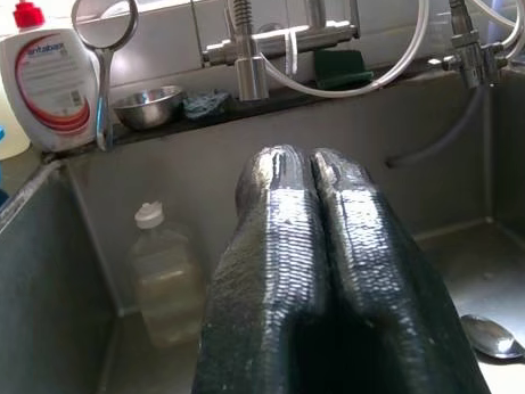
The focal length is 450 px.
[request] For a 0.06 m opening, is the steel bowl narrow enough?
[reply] no
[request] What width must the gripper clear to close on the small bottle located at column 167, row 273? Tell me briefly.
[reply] Around 0.073 m, I'd say.
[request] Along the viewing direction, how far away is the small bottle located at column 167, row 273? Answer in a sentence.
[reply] The depth is 0.498 m.
